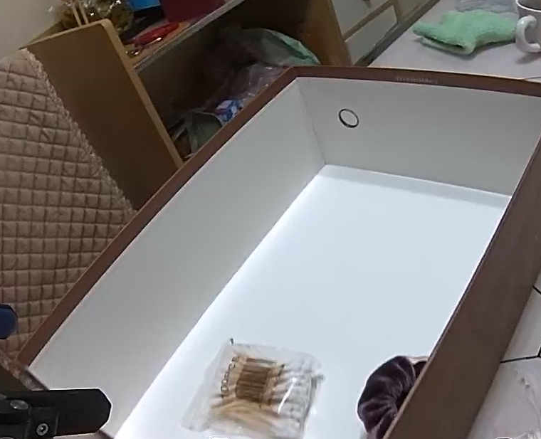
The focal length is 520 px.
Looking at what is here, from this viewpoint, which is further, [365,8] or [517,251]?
[365,8]

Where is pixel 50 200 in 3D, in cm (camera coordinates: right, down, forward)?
(-42.7, -5.2, 97.1)

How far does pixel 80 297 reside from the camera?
35.0 cm

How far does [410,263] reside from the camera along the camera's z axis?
0.409 meters

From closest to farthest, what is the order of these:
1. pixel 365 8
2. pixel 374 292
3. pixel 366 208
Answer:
pixel 374 292 < pixel 366 208 < pixel 365 8

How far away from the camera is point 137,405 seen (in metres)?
0.399

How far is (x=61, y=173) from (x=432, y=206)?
0.772 meters

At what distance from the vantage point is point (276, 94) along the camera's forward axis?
0.469 m

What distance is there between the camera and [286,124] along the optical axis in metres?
0.487

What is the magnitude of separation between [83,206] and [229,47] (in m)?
0.642

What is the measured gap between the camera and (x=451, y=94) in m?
0.395

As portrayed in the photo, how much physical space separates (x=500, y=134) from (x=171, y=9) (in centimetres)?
82.5

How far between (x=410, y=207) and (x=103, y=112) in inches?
29.47

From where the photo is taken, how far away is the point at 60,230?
992 mm

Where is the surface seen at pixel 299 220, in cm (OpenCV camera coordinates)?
(2.7, 0.1, 49.4)

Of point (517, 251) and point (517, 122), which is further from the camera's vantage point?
point (517, 122)

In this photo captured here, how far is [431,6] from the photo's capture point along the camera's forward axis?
83.0 cm
